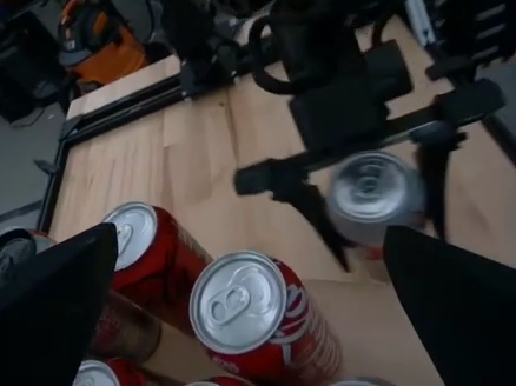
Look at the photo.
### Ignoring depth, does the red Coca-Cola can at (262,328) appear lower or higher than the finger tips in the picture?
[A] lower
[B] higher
A

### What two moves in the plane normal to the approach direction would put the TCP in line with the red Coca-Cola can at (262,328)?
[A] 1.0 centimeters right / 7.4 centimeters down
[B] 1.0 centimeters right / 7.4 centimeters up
A

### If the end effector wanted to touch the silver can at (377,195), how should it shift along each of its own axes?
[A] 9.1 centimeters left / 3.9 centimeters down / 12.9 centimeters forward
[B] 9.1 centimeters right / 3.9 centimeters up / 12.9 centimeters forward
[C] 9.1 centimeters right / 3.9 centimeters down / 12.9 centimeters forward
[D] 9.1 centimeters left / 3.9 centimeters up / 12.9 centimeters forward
C

